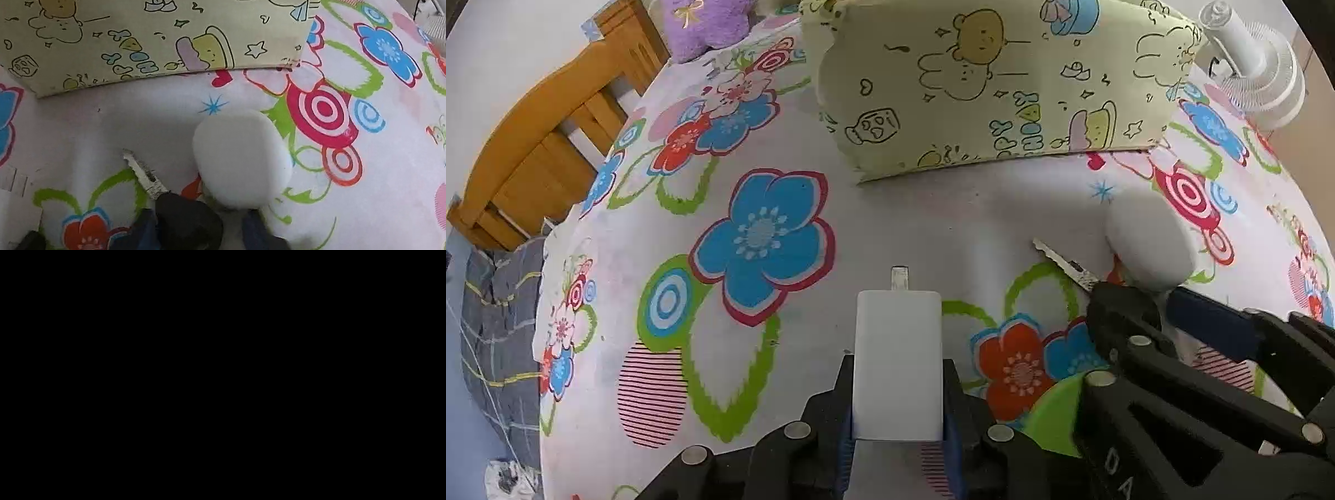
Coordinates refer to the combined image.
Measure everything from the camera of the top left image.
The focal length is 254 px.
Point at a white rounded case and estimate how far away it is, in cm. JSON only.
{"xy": [240, 159], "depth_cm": 11.7}
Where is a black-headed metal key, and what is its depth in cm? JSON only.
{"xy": [186, 233], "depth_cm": 11.2}
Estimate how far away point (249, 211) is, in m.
0.12
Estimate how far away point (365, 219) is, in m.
0.12
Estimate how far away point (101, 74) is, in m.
0.15
